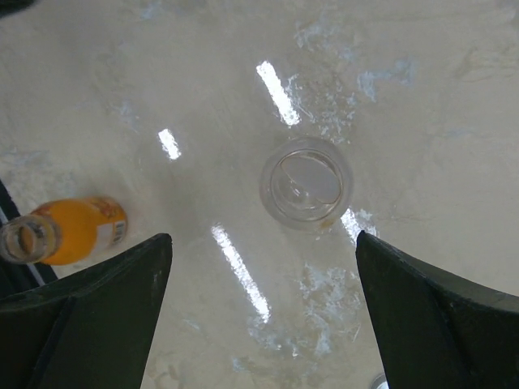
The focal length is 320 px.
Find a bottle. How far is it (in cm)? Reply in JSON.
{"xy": [67, 230], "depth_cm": 27.9}
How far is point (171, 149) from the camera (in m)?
0.35
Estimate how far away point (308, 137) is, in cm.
33.8
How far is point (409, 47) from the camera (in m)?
0.32
